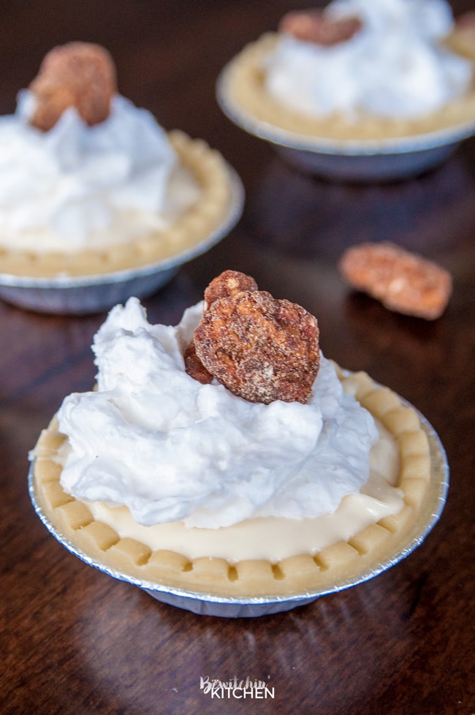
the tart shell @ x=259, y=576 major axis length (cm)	7.3
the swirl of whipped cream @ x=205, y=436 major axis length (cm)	6.1
